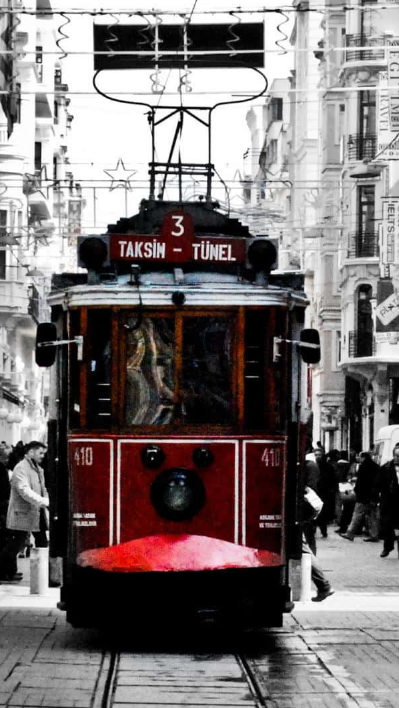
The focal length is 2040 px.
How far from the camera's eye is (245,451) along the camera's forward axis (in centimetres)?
1655

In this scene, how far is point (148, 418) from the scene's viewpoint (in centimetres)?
1649

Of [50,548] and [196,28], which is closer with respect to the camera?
[50,548]

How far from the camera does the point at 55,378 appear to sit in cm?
1703

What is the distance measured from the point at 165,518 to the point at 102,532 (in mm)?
528

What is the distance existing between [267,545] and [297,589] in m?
4.61

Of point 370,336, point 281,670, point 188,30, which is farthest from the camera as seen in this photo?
point 370,336

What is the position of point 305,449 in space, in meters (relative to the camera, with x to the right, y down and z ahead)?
(0.89, 0.81, 17.25)

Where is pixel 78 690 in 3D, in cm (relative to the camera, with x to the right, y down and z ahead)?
(-80, 224, 1346)

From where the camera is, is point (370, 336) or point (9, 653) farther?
point (370, 336)

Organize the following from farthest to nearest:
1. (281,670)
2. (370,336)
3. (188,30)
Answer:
(370,336) → (188,30) → (281,670)

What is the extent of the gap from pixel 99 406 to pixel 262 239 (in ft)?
6.53

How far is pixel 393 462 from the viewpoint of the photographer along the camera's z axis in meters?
33.5

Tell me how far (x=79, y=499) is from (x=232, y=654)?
1779mm

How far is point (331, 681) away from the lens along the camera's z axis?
14257mm

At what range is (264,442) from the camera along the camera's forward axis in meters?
16.6

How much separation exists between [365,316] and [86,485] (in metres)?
61.7

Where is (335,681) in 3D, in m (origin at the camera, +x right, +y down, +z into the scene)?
(0.95, 2.30, 14.20)

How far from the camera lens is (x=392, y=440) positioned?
3845 cm

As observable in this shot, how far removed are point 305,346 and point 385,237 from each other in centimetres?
4371

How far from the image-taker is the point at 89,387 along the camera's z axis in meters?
16.6

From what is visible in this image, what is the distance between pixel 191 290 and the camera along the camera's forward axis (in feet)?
54.6
